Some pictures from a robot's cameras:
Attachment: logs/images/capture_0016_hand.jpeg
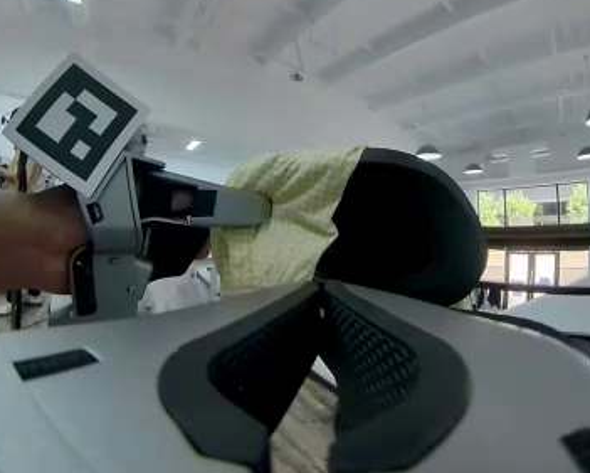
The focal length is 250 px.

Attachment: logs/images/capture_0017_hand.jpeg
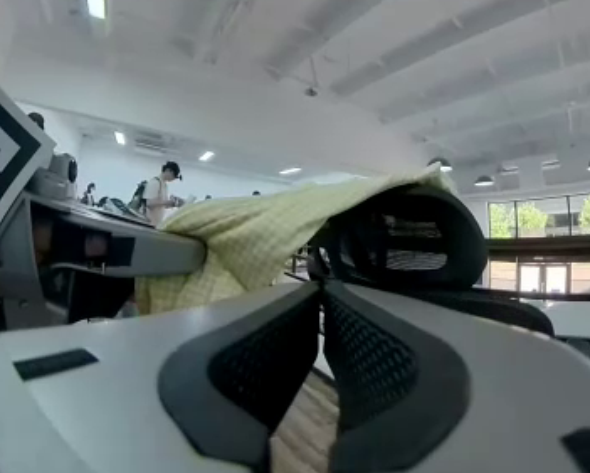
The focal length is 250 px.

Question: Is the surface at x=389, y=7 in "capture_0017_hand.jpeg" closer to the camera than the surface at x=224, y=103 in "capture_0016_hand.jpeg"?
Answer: Yes.

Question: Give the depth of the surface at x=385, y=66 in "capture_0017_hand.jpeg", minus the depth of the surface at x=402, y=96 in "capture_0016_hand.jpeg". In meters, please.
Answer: -0.82 m.

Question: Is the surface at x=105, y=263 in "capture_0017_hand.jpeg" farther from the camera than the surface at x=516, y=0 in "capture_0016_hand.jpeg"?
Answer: No.

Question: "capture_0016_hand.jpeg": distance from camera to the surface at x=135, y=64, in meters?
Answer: 2.87 m.

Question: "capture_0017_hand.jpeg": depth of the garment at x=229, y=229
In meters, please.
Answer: 0.18 m.

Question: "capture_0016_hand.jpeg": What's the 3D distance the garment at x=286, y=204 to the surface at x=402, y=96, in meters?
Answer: 5.05 m.

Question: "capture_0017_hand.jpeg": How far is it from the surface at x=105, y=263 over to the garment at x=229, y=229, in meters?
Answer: 0.08 m.

